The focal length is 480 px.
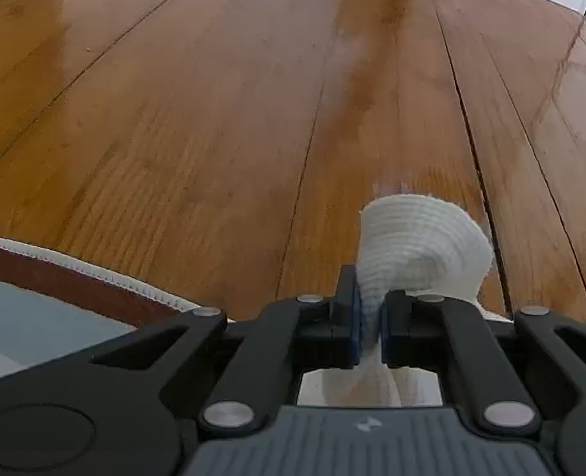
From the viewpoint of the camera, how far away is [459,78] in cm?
46.9

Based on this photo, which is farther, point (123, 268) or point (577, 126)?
point (577, 126)

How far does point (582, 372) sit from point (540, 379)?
1.1 centimetres

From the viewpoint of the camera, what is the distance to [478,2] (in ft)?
2.377

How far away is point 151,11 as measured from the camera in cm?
45.2

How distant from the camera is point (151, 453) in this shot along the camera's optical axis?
0.057 meters

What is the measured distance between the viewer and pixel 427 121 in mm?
392

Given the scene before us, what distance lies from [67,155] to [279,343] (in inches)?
10.00

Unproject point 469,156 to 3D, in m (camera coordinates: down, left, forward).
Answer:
(-0.064, -0.141, 0.365)

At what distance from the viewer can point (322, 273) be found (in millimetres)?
259

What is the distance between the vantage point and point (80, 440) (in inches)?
2.29

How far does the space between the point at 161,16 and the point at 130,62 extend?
0.107 metres

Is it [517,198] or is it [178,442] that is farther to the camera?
[517,198]

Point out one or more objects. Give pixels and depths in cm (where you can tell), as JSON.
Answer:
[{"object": "glossy wooden plank floor", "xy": [169, 58], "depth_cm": 38.7}, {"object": "ribbed cuff", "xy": [421, 246]}]

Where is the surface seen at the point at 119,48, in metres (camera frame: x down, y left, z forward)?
(-0.163, 0.160, 0.388)

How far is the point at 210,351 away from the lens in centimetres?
9.0

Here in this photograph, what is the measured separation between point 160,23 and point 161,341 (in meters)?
0.428

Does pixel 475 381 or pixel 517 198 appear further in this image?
pixel 517 198
